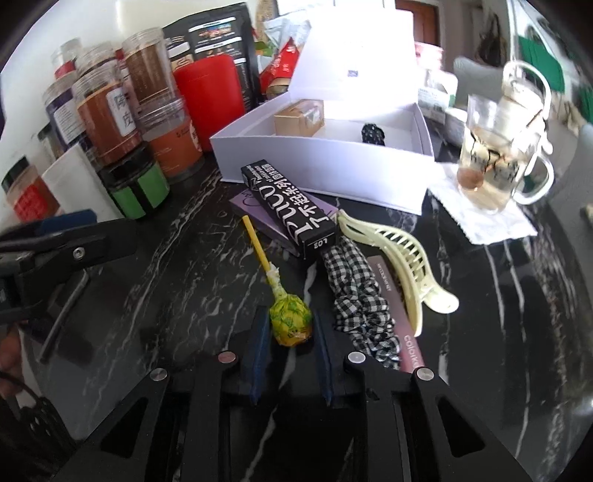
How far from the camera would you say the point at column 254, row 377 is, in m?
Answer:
0.07
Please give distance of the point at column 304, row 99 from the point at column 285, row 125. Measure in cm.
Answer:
10
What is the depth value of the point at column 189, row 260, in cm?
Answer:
18
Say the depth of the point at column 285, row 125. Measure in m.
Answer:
0.26
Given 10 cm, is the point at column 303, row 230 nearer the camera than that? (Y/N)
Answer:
N
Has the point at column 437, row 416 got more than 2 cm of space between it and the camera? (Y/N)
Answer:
Y
